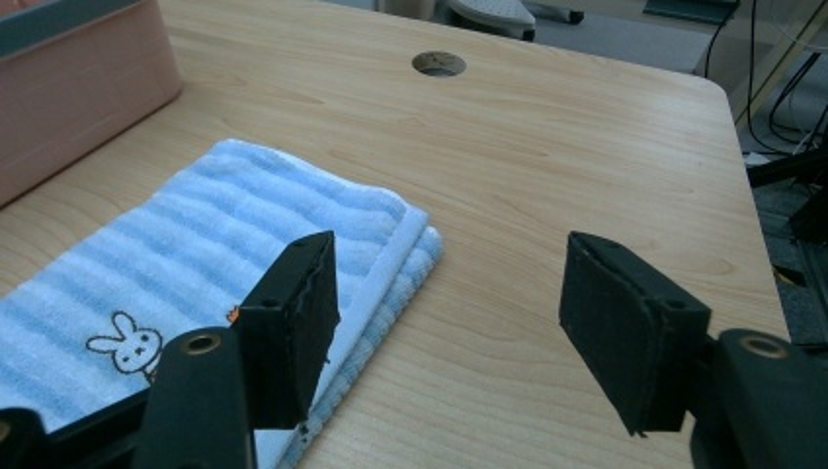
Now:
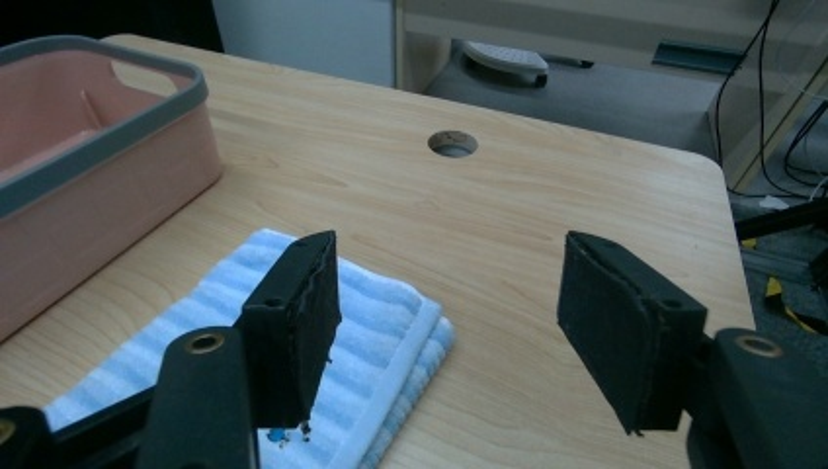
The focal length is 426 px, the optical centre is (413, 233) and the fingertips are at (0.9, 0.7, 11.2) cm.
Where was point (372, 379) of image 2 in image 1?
[350, 288]
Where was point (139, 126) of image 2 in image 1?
[72, 9]
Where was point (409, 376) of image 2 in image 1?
[392, 284]
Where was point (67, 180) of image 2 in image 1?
out of view
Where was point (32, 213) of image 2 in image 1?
out of view
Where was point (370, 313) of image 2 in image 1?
[348, 222]
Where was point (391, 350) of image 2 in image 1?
[372, 258]
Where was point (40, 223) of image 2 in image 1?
out of view
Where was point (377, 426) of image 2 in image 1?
[356, 336]
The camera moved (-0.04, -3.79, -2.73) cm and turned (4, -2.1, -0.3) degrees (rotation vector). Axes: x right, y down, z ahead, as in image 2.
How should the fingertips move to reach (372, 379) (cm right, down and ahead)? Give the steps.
Same point in image 1: (350, 288)
Lens distortion: small
Corrected for the turn = (350, 288) rotated by (-4, 2.1, 0.3) degrees = (365, 318)
Disparity in y = 318 - 379 = -61 px
Pixels from centre = 318 - 233 = 85 px
Depth = (focal length · move down - pixels from centre · move ahead) / disparity = (426 · (-3.79) - 85 · (-2.73)) / (-61) = (-1614.54 - (-232.05)) / (-61) = -1382.49 / (-61) = 22.7 cm
Right of the camera = (x - centre x) · depth / focal length = (372 - 413) · 22.7 / 426 = -2.2 cm
Down from the camera = (y - centre y) · depth / focal length = (379 - 233) · 22.7 / 426 = 7.8 cm
Offset = (right, down, depth) - fingertips = (-2.2, 7.8, 22.7) - (0.9, 0.7, 11.2) = (-3.1, 7.1, 11.5) cm
Would the fingertips close on that exact spot? no
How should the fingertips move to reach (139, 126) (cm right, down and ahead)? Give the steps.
Same point in image 1: (72, 9)
Lens distortion: small
Corrected for the turn = (72, 9) rotated by (-4, 2.1, 0.3) degrees = (108, 50)
Disparity in y = 50 - 126 = -76 px
Pixels from centre = 50 - 233 = -183 px
Depth = (focal length · move down - pixels from centre · move ahead) / disparity = (426 · (-3.79) - (-183) · (-2.73)) / (-76) = (-1614.54 - 499.59) / (-76) = -2114.13 / (-76) = 27.8 cm
Right of the camera ≈ -18.0 cm
Down from the camera ≈ -7.1 cm
Offset = (right, down, depth) - fingertips = (-18.0, -7.1, 27.8) - (0.9, 0.7, 11.2) = (-18.9, -7.8, 16.6) cm
Would the fingertips close on that exact spot? no
